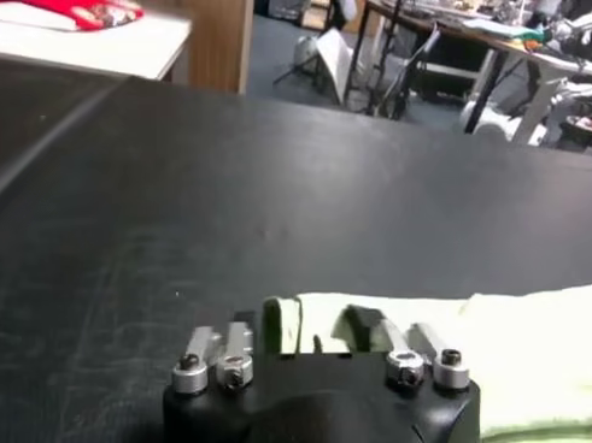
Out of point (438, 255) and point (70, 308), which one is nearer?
point (70, 308)

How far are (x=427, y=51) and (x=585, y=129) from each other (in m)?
1.61

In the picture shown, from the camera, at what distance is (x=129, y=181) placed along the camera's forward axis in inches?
12.74

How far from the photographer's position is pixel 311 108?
1.770 ft

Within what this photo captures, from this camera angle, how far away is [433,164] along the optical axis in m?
0.47

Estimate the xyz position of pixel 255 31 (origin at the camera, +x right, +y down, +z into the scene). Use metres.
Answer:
(-0.493, -2.278, 4.741)

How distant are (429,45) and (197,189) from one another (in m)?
2.01

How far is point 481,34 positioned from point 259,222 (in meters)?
1.88

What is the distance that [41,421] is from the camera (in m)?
0.16

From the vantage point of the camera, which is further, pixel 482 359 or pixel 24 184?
pixel 24 184

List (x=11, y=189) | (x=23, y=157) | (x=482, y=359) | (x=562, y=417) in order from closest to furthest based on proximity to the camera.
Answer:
(x=562, y=417)
(x=482, y=359)
(x=11, y=189)
(x=23, y=157)

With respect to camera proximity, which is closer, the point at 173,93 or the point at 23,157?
the point at 23,157

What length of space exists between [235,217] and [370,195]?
141 mm

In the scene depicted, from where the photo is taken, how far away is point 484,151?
0.54 m

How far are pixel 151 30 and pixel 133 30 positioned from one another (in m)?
0.04

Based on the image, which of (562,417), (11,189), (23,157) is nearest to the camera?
(562,417)

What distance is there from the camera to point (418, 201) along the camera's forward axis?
39.2 cm

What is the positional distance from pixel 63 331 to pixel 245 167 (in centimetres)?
22.0

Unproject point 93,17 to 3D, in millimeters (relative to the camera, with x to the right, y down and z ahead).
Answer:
(-352, -354, 679)

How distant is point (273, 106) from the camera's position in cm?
51.9

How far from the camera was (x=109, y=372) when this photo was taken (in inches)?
7.36

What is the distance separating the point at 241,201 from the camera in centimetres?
33.1

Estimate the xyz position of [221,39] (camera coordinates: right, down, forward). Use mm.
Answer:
(-186, -452, 978)
